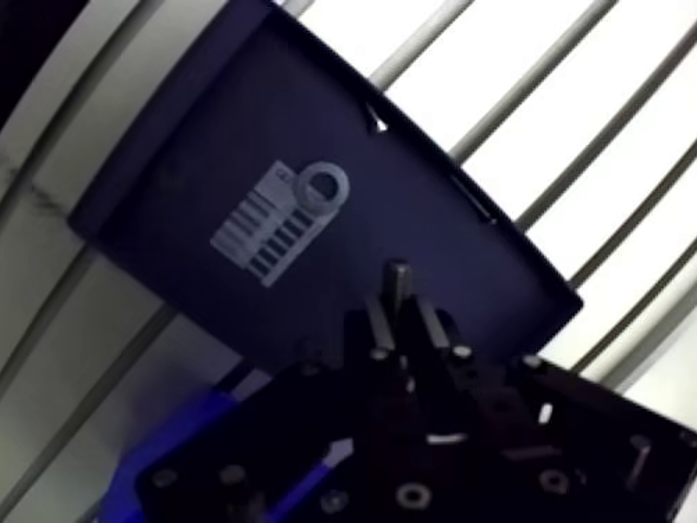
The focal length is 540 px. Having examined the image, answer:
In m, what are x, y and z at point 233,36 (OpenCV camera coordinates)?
(-0.042, -0.085, 0.185)

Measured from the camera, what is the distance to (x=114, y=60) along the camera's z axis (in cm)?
21.4

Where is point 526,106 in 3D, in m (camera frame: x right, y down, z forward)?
(0.085, -0.073, 0.236)

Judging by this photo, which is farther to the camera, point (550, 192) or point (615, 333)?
point (615, 333)

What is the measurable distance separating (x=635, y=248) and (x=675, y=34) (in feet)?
0.397

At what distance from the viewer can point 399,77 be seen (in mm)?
226

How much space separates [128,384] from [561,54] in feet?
0.931

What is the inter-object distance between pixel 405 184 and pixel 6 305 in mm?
217

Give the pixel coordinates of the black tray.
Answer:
[174, 138]

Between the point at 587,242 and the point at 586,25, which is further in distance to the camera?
the point at 587,242

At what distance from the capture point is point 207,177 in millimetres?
227

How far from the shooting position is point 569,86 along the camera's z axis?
234 mm

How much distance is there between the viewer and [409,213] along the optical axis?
243 mm

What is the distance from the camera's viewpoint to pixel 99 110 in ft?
0.708

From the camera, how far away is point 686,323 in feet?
0.922

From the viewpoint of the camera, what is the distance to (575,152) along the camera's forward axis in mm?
246

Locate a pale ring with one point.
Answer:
(323, 181)

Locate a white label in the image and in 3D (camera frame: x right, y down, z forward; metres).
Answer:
[265, 237], at (-0.038, -0.011, 0.240)

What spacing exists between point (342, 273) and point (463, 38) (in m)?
0.123

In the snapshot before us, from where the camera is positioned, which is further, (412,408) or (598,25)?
(598,25)
